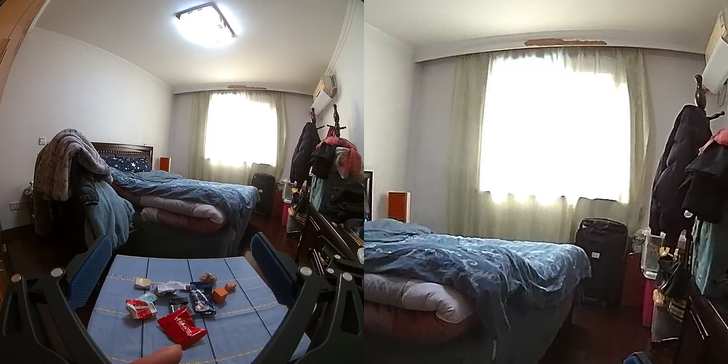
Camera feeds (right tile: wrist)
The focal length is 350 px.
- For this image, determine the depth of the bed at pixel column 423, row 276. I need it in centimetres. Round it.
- 85 centimetres
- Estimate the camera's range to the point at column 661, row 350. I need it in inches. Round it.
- 80 inches
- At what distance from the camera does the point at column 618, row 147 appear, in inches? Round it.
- 131 inches
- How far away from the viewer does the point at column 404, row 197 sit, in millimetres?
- 3304 millimetres
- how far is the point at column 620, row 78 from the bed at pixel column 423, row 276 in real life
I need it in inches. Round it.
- 120 inches
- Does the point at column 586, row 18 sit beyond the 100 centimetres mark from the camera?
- yes
